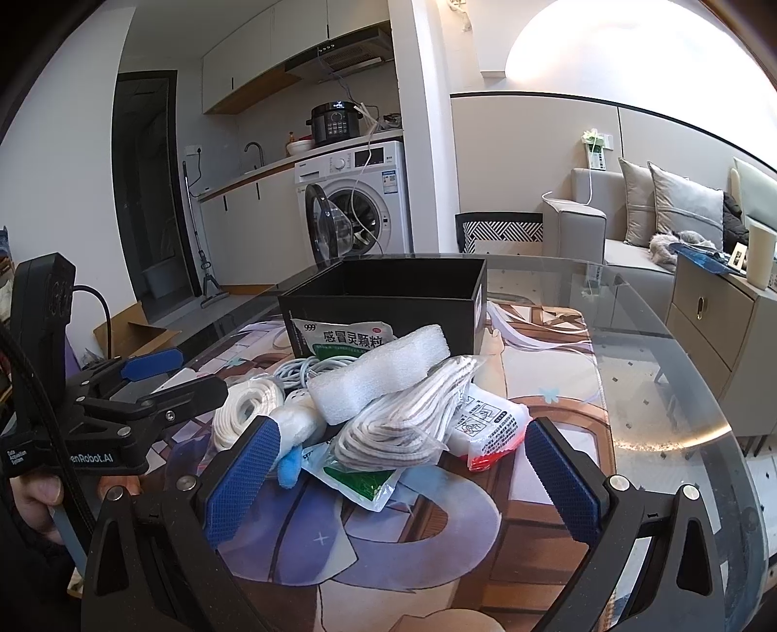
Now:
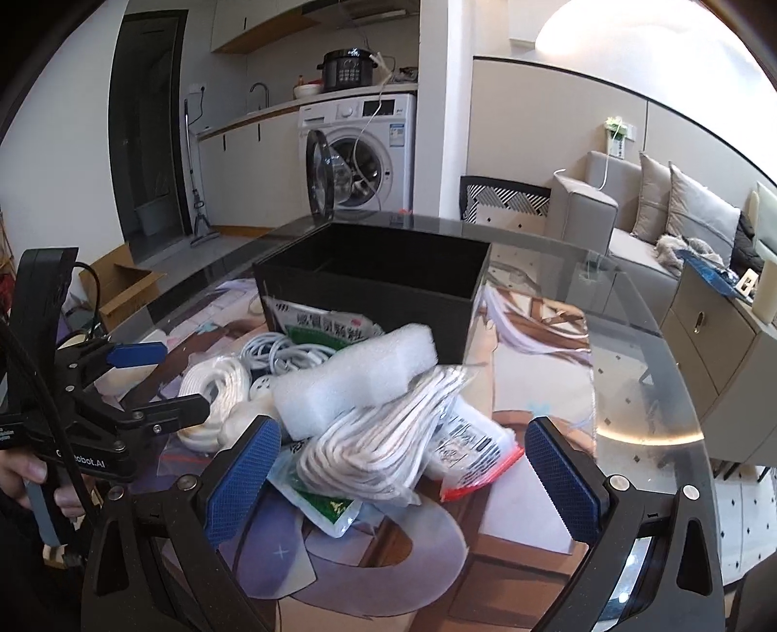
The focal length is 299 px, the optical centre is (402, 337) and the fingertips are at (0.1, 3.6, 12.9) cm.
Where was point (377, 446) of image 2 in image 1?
[406, 413]
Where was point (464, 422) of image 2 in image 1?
[481, 403]
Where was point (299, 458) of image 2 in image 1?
[338, 441]
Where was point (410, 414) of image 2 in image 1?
[431, 388]
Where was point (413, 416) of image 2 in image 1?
[434, 390]
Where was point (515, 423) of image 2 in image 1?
[527, 405]
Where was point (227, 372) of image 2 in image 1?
[261, 390]
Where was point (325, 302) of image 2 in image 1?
[347, 318]
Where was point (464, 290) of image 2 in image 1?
[465, 293]
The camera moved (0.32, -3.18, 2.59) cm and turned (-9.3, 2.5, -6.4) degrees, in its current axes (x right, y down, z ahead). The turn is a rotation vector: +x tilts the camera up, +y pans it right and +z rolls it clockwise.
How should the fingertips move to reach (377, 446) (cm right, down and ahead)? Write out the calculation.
Same point in image 1: (406, 413)
Lens distortion: small
Without the rotation = (406, 413) rotated by (9.3, -2.5, 6.4) degrees = (387, 362)
Parallax in y = 362 - 446 = -84 px
Pixels from centre = 362 - 337 = 25 px
Depth = (focal length * move down - pixels from centre * move ahead) / parallax = (299 * (-3.18) - 25 * 2.59) / (-84) = (-950.82 - 64.75) / (-84) = -1015.57 / (-84) = 12.1 cm
Right of the camera ~ -1.1 cm
Down from the camera ~ 4.7 cm
Offset = (right, down, depth) - fingertips = (-1.1, 4.7, 12.1) - (0.1, 3.6, 12.9) = (-1.2, 1.1, -0.8) cm
If I closed now, would that point be between the fingertips? yes
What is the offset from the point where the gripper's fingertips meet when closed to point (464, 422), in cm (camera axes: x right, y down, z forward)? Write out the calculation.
Same point in image 1: (481, 403)
Lens distortion: small
Without the rotation = (481, 403) rotated by (9.3, -2.5, 6.4) degrees = (461, 360)
Parallax in y = 360 - 422 = -62 px
Pixels from centre = 360 - 337 = 23 px
Depth = (focal length * move down - pixels from centre * move ahead) / parallax = (299 * (-3.18) - 23 * 2.59) / (-62) = (-950.82 - 59.57) / (-62) = -1010.39 / (-62) = 16.3 cm
Right of the camera ~ 3.5 cm
Down from the camera ~ 4.9 cm
Offset = (right, down, depth) - fingertips = (3.5, 4.9, 16.3) - (0.1, 3.6, 12.9) = (3.4, 1.3, 3.4) cm
If I closed now, would that point be between the fingertips? no
